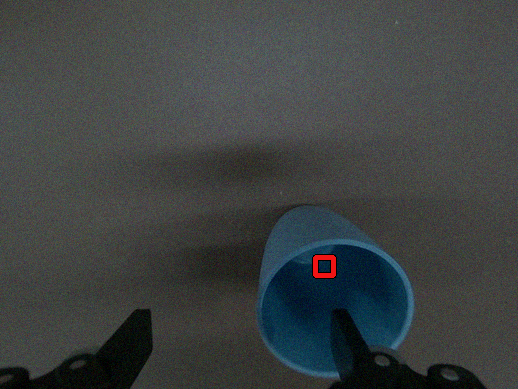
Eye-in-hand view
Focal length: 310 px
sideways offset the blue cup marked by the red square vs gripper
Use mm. right 61 mm
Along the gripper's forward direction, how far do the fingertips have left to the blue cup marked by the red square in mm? 93 mm
